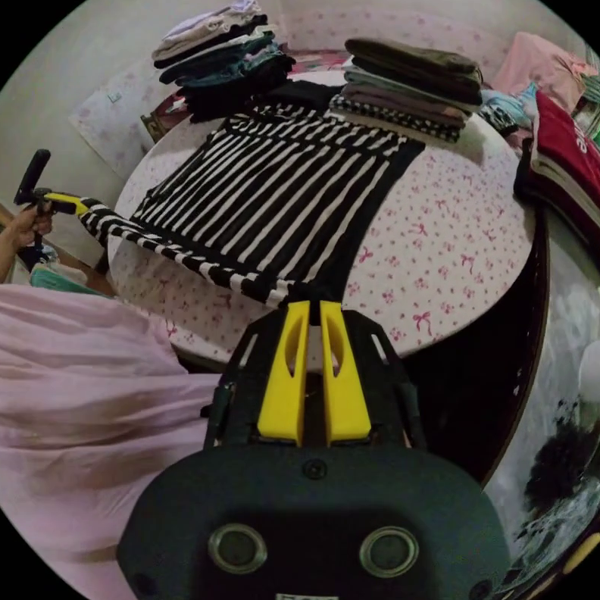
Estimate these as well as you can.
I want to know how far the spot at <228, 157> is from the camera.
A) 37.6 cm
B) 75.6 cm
A) 37.6 cm
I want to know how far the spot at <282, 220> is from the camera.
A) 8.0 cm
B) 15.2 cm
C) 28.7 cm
C) 28.7 cm
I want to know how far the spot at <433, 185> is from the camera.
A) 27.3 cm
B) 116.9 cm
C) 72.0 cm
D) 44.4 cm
A) 27.3 cm
